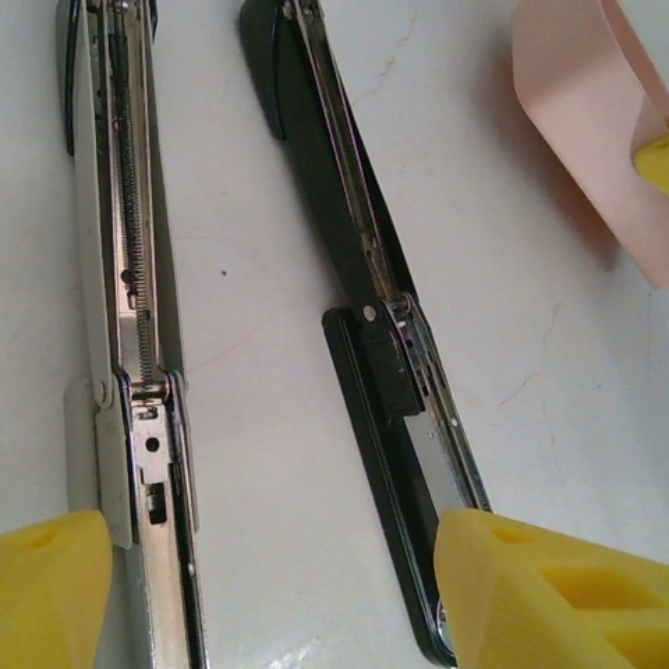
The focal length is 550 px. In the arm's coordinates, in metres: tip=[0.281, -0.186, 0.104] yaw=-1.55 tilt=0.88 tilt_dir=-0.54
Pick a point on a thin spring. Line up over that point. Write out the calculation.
Thin spring: at (133, 239)
Where the gripper would land: (147, 519)
Error right in the picture ≈ -0.008 m
Error up in the picture ≈ 0.077 m
Picture right, in the arm's axes = (cos(yaw), sin(yaw)) = (cos(-1.55), sin(-1.55)) = (0.021, -1.000)
Picture up, in the arm's axes = (-sin(yaw), cos(yaw)) = (1.000, 0.021)
Move = error right * picture right + error up * picture up = -0.008 * (0.021, -1.000) + 0.077 * (1.000, 0.021) = (0.077, 0.010) m
New position = tip + move = (0.281, -0.186) + (0.077, 0.010) = (0.358, -0.176) m
Length of the move = sqrt(0.077^2 + 0.010^2) = 0.078 m
Already lined up (within 0.02 m)? 0.078 >= 0.02, so no
